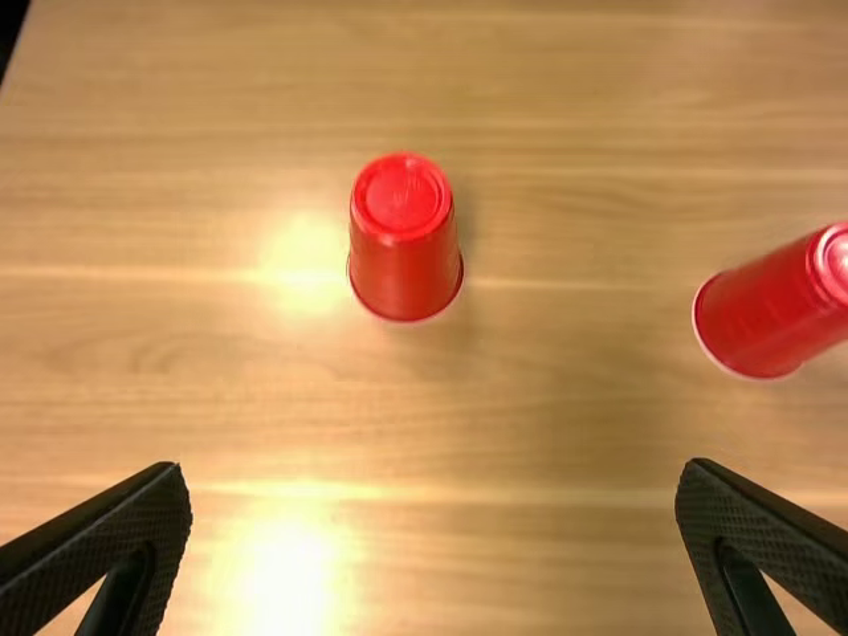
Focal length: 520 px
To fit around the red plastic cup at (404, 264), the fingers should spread 6.9cm.
